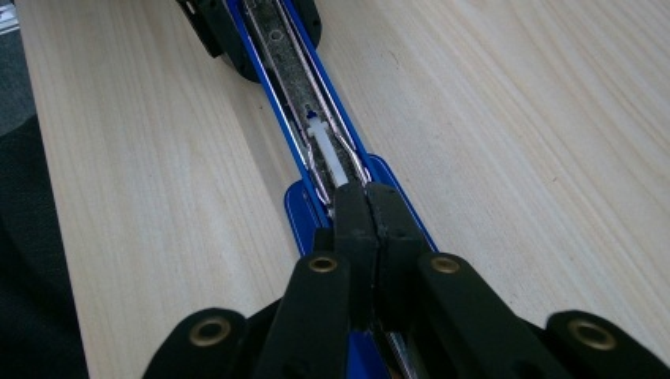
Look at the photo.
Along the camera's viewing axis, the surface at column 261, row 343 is 0.063 meters out.
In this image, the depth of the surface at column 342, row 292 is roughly 0.062 meters.
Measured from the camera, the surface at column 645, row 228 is 0.148 meters away.
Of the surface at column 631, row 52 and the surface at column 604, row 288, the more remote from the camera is the surface at column 631, row 52.
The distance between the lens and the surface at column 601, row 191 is 0.154 meters.
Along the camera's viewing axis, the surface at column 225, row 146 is 0.166 meters out.
